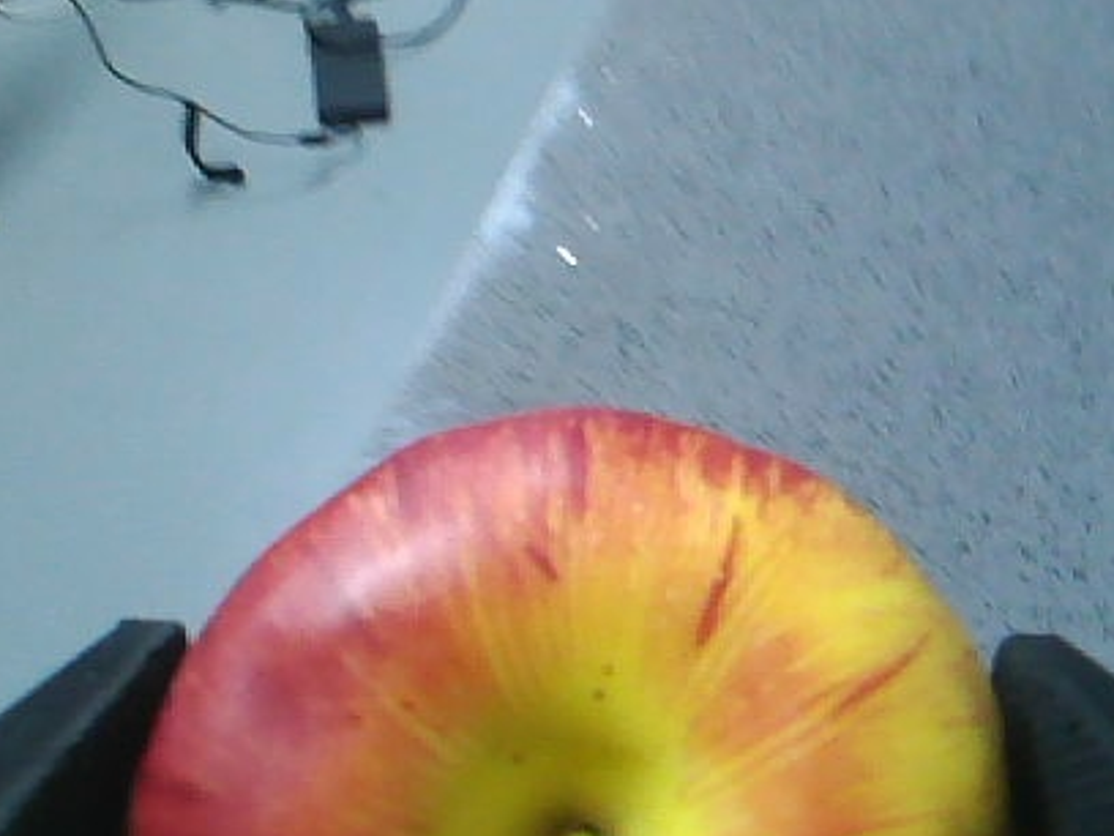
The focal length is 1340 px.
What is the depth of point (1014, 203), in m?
0.598
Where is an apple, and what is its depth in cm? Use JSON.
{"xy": [574, 766], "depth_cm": 10.1}
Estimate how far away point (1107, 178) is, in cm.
60.8
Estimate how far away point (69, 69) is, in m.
1.946
